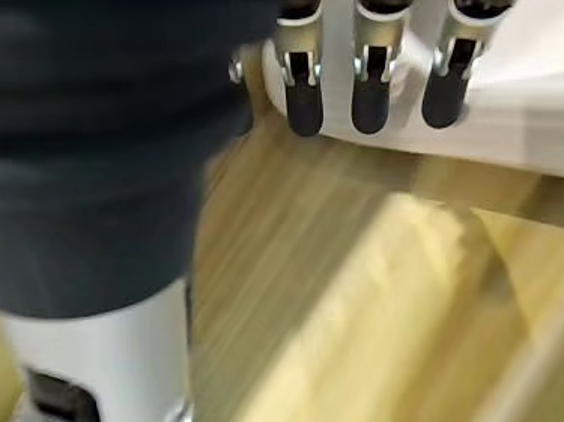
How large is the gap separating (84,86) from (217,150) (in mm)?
17

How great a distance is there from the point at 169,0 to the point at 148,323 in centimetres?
3.6

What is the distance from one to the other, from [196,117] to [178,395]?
4.2 centimetres

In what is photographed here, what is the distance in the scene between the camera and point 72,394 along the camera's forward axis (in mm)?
59

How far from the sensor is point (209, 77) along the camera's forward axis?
0.167ft

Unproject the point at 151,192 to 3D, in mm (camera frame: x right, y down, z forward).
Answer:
(-13, -2, 48)

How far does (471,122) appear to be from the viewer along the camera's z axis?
0.519 ft

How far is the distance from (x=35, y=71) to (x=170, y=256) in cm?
2.5

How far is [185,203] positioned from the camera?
5.4 centimetres

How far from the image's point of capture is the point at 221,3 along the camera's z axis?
0.158 feet

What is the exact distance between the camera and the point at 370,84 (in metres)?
0.149

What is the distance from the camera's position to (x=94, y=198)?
4.4cm

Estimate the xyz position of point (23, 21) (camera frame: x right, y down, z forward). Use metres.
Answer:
(-0.020, -0.014, 0.036)

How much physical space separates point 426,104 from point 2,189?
14.0cm

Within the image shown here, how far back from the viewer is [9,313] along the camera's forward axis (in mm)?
53

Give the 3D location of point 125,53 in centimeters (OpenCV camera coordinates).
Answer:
(-1.3, -1.3, 4.0)

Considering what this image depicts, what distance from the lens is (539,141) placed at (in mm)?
148
